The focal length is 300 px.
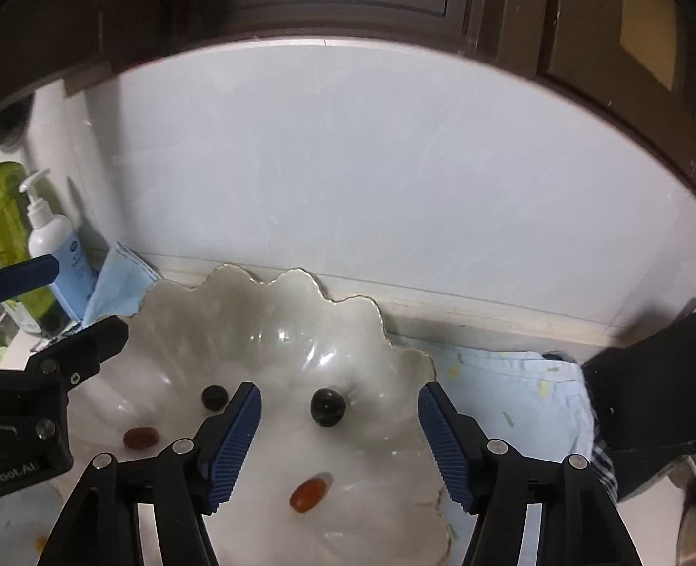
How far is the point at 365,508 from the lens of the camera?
0.516ft

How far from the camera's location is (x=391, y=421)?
189mm

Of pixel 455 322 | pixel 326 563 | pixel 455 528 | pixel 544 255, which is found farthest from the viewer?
pixel 455 322

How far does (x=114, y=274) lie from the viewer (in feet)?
0.816

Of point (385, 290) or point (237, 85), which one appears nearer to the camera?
point (237, 85)

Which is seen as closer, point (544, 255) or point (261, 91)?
point (261, 91)

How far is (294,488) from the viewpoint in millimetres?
172

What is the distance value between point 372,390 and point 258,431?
0.094 meters

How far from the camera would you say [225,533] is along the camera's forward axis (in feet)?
0.454

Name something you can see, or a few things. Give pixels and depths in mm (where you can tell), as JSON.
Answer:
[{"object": "white scalloped bowl", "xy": [238, 274], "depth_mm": 243}, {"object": "blue cloth", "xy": [507, 384], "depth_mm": 241}, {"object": "white pump bottle", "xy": [50, 242]}]

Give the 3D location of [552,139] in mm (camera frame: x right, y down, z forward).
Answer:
(138, -99, 152)

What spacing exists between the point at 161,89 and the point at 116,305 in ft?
0.760

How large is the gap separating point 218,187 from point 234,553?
268 millimetres

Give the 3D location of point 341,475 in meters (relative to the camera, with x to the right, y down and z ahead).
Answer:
(-0.004, 0.133, 0.179)

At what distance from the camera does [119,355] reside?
0.625 ft

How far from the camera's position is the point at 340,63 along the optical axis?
5.71 inches

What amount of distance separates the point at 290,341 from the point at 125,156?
0.222m

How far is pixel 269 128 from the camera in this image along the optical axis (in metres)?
0.178
